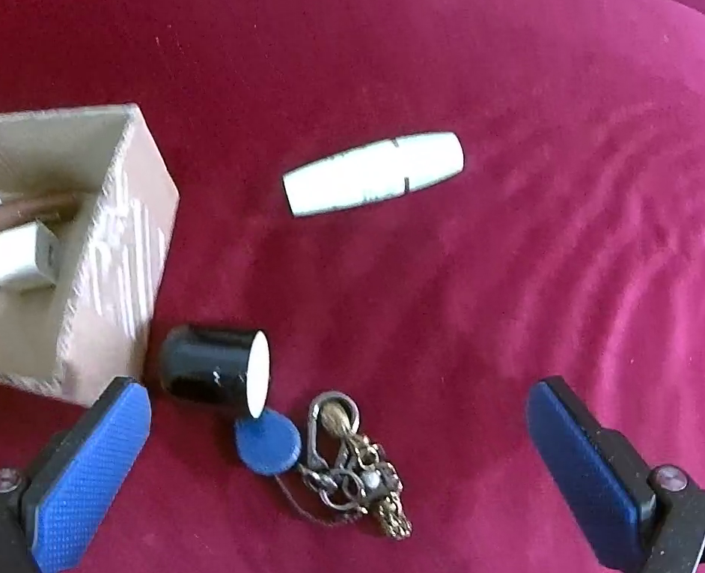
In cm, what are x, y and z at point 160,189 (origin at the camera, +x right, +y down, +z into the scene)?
(-8.9, -4.4, 19.7)

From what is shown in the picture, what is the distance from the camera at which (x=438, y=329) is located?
20.8 cm

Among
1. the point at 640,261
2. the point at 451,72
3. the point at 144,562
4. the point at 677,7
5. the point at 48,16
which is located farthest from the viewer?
the point at 677,7

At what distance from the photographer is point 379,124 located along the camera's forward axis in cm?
24.1

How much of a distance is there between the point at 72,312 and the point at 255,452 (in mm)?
93

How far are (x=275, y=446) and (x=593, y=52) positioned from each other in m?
0.325

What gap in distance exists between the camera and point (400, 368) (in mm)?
202

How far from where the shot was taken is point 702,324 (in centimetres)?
21.2

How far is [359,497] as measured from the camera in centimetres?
17.5

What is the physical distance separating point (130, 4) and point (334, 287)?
0.920ft

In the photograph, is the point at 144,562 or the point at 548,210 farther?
the point at 548,210

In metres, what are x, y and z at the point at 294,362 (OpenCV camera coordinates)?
(-0.026, 0.034, 0.202)

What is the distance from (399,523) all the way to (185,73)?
10.75 inches

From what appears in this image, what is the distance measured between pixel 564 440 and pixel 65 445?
105mm

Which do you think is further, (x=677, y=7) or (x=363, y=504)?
(x=677, y=7)

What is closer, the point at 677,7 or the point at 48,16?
the point at 48,16

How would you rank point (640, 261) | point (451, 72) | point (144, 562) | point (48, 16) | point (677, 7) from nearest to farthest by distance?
1. point (144, 562)
2. point (640, 261)
3. point (451, 72)
4. point (48, 16)
5. point (677, 7)

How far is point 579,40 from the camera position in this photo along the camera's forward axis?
0.273m

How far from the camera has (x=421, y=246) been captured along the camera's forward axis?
220 mm

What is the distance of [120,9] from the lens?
276 millimetres

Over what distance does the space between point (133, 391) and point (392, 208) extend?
158mm

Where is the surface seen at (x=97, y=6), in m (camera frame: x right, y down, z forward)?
(-0.207, -0.222, 0.280)

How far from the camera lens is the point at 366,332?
207mm
